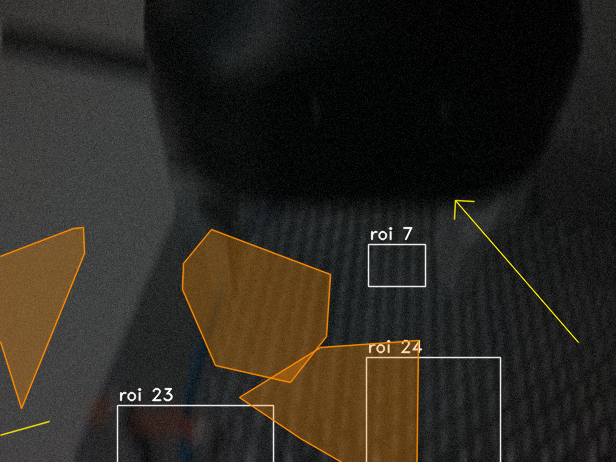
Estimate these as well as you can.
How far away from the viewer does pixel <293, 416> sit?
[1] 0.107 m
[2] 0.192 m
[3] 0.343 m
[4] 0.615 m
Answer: [3] 0.343 m
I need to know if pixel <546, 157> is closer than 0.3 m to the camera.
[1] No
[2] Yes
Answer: [1] No
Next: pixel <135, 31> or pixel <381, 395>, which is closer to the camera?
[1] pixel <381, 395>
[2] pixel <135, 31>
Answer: [1] pixel <381, 395>
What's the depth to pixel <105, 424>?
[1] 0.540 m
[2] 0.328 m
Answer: [2] 0.328 m
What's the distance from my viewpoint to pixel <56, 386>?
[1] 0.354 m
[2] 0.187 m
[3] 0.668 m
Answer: [1] 0.354 m
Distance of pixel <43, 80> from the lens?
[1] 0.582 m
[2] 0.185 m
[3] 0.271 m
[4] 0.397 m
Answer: [1] 0.582 m
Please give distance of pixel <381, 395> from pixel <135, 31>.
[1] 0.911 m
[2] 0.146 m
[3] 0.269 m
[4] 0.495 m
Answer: [4] 0.495 m
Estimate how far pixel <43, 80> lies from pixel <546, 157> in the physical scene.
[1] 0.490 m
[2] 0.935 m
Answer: [1] 0.490 m
